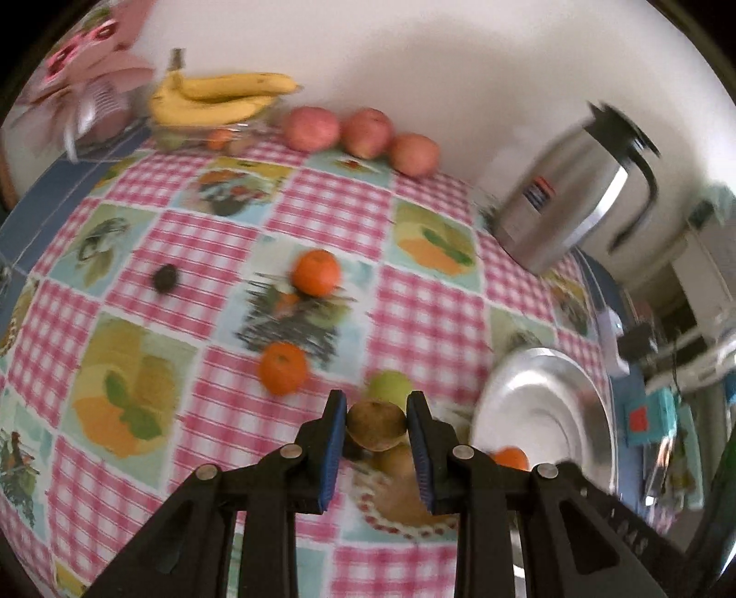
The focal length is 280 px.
From where the picture was taken, the spot at pixel x=318, y=458 is about 0.076 metres away.
The distance from the camera to the spot at pixel x=519, y=462 comes out to 0.189 metres.
The additional distance from the camera to the spot at pixel x=572, y=307, beyond the spot at pixel x=508, y=342, is 0.079 metres.
